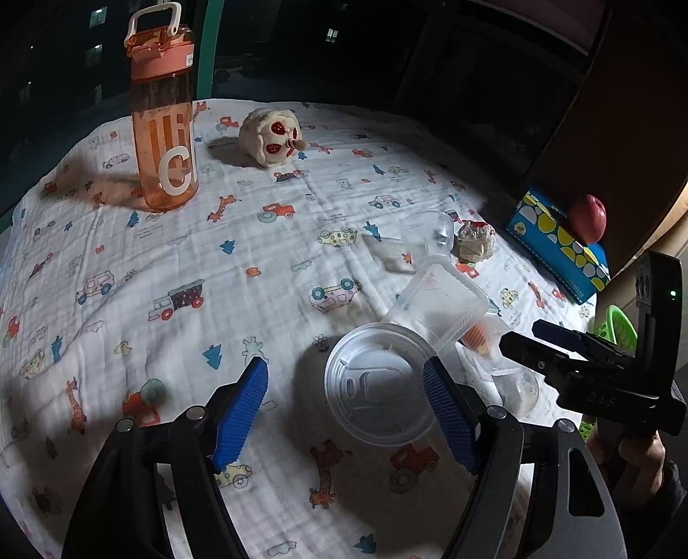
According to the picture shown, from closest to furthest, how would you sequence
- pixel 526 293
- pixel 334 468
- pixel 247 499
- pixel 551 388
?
pixel 247 499, pixel 334 468, pixel 551 388, pixel 526 293

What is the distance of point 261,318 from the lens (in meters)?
0.210

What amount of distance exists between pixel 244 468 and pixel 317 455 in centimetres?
5.1

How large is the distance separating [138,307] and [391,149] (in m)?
0.521

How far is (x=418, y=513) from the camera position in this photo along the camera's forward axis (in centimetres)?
14.1

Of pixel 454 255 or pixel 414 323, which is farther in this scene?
pixel 454 255

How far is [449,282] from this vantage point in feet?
0.604

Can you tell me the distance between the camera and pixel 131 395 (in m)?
0.140

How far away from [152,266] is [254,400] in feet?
0.642

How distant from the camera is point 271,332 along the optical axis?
0.672 feet

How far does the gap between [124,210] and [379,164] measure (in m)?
0.410

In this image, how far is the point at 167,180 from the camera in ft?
0.719

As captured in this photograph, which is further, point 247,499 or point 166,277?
point 166,277

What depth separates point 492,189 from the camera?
1.722 ft

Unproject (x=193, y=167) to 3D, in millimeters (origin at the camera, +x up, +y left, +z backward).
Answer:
(144, 172, -244)

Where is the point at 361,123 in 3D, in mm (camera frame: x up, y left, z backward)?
(403, -43, -539)

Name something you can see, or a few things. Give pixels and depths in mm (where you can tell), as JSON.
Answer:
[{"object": "orange water bottle", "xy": [163, 129]}, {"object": "pale toy", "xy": [273, 136], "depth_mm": 296}, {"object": "round lid", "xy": [378, 387], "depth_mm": 195}, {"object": "printed tablecloth", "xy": [180, 266], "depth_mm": 217}]

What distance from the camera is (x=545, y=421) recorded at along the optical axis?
201 millimetres
